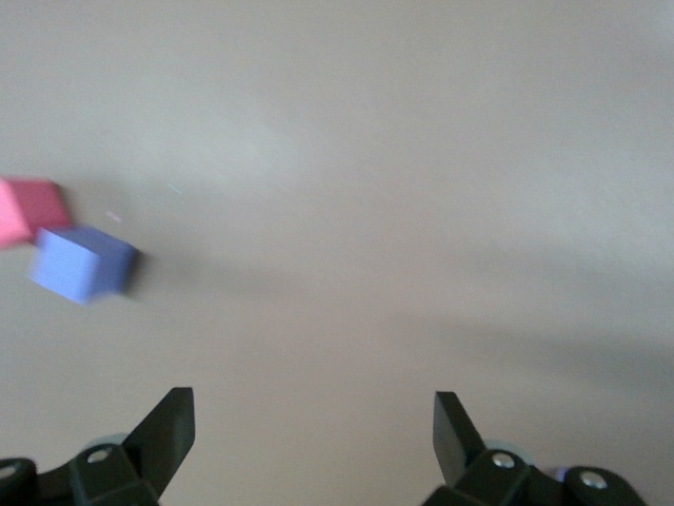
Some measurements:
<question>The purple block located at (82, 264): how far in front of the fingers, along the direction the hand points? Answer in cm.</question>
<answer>25.6 cm or so.</answer>
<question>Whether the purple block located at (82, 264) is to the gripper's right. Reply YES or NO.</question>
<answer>NO</answer>
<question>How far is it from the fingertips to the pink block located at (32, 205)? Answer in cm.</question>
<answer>The pink block located at (32, 205) is 43.3 cm away.</answer>
